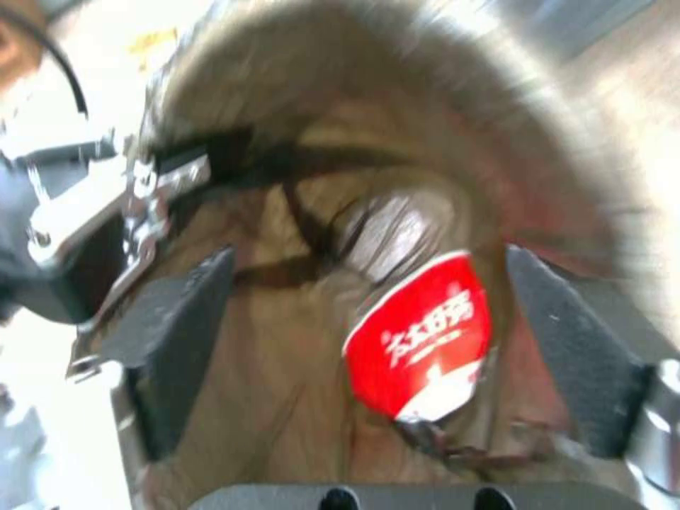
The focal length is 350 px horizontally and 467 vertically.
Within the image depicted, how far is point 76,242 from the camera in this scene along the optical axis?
0.520 ft

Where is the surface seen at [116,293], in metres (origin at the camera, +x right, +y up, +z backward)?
(-0.124, -0.016, -0.190)

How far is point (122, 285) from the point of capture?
0.626ft

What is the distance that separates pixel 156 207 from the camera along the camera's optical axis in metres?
0.182

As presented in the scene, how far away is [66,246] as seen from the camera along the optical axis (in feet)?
0.511

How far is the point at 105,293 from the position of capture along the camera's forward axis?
0.603ft

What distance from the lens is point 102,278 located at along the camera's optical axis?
0.178 meters

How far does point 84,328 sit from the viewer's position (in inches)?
7.07

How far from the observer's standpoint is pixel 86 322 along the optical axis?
7.08 inches

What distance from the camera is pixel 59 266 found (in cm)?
15.5
